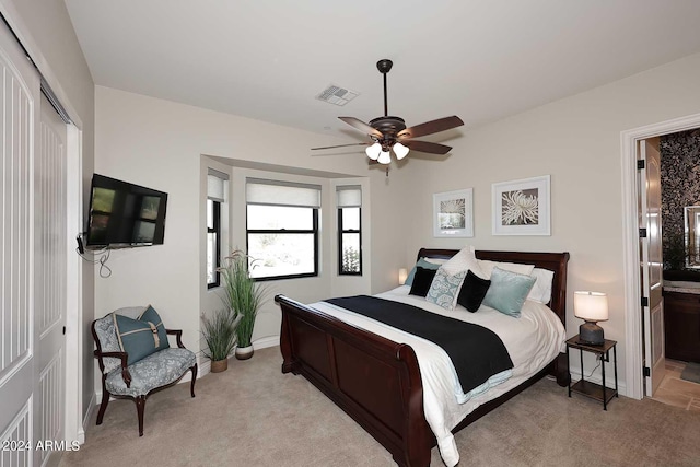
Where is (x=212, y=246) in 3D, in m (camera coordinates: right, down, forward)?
(-1.76, 0.17, 4.02)

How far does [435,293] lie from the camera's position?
3.36 meters

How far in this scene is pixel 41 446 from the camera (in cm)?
181

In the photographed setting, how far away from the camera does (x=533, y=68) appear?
9.05ft

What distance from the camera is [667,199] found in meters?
4.17

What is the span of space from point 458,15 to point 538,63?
1.07 metres

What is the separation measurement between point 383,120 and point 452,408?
2.08 meters

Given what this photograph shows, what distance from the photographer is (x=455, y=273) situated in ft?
11.7

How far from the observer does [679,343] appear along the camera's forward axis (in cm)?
362

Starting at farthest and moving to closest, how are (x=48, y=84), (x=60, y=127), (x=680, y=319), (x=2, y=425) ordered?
1. (x=680, y=319)
2. (x=60, y=127)
3. (x=48, y=84)
4. (x=2, y=425)

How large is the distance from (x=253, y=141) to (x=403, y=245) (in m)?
2.83

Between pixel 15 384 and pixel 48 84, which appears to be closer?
pixel 15 384

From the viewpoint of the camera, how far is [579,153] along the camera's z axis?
329 cm

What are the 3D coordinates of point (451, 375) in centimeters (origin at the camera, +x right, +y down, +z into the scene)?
(68, 95, 210)

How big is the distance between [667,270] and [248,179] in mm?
5505

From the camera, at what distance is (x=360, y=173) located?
15.8 feet

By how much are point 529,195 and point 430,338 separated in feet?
7.83

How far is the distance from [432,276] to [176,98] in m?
3.41

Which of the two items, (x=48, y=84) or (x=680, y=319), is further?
(x=680, y=319)

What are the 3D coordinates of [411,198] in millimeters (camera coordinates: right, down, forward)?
(1030, -584, 5227)

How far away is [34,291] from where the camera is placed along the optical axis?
1.57m

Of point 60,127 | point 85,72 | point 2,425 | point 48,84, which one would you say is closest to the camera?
point 2,425

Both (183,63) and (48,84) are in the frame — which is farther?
(183,63)
